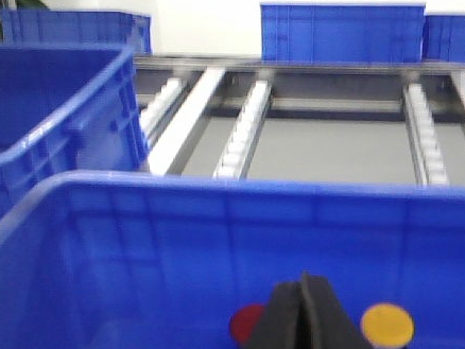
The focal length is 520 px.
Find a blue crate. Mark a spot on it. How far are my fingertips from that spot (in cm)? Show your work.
Where the fingertips would meet: pixel (304, 320), depth ≈ 11.7 cm
Blue crate: pixel (299, 34), depth ≈ 140.3 cm
Forward = object depth - fingertip depth = 140.3 - 11.7 = 128.6 cm
Right of the fingertips ≈ 2.2 cm
Down from the fingertips ≈ -41.3 cm
Total distance = √(forward² + right² + down²) = √(128.6² + 2.2² + (-41.3)²) = 135.1 cm
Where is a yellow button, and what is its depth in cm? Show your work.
Pixel: (386, 326)
Edge pixels: (387, 303), (387, 348)
Apparent size = 348 - 303 = 45 px
True size ≈ 3.5 cm
Depth = focal length × true size / apparent size = 520 × 3.5 / 45 = 40.4 cm
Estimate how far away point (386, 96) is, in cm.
105.3
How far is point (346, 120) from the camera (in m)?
1.048
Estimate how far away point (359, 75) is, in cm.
104.0
